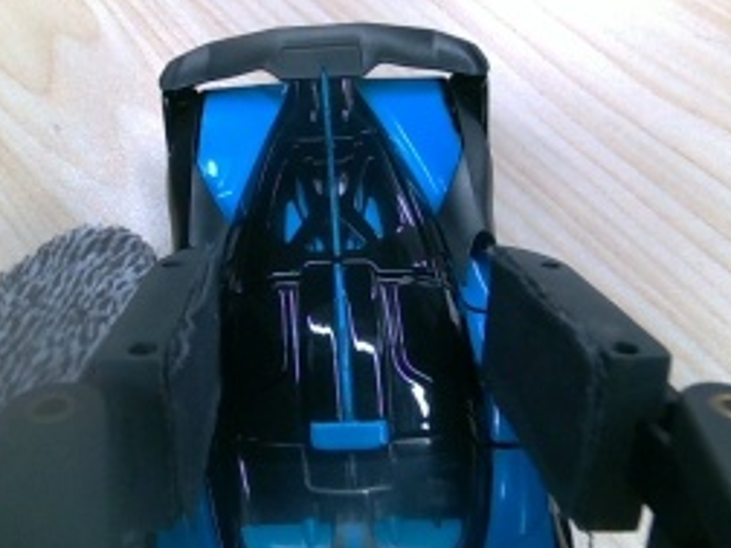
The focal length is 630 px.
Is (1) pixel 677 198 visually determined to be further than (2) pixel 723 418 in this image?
Yes

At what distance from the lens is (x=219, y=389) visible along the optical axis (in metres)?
0.09

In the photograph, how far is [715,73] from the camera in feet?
0.60

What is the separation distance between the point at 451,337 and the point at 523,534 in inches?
1.21

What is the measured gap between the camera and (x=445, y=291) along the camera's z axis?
0.10 meters

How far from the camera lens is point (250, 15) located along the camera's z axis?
0.18 metres

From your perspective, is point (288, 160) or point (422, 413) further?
point (288, 160)

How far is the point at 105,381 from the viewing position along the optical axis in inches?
2.56

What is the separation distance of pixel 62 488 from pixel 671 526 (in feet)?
0.20

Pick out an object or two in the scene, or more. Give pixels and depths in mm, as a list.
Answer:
- cloth (15, 331): 80 mm

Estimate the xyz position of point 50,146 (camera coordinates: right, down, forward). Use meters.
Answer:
(-0.083, -0.034, 0.157)

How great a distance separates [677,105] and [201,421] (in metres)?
0.16

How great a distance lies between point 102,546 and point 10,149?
5.55 inches

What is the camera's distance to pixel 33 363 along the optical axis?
0.08 meters

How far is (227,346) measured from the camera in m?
0.09

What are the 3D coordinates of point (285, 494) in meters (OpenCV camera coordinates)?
(-0.012, 0.031, 0.090)

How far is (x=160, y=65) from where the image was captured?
0.17 m

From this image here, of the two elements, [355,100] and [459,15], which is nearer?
[355,100]
